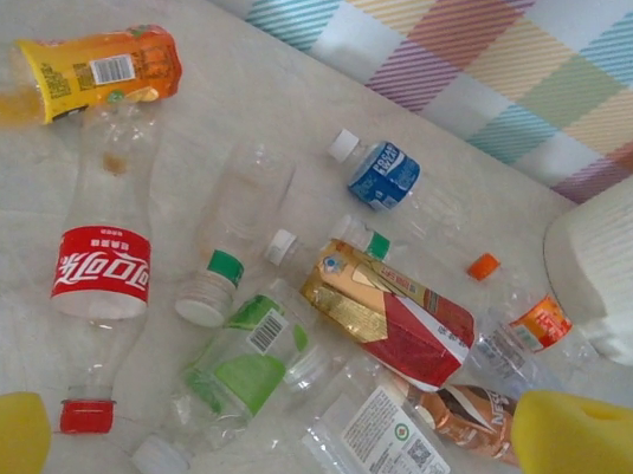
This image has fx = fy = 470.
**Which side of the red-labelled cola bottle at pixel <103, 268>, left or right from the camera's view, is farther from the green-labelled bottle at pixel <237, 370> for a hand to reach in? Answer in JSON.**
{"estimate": "left"}

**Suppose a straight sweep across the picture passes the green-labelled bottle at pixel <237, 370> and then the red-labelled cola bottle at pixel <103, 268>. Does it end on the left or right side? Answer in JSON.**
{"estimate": "left"}

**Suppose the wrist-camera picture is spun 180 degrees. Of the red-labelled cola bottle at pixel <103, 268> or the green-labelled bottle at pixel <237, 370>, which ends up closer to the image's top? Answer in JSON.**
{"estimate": "the green-labelled bottle"}

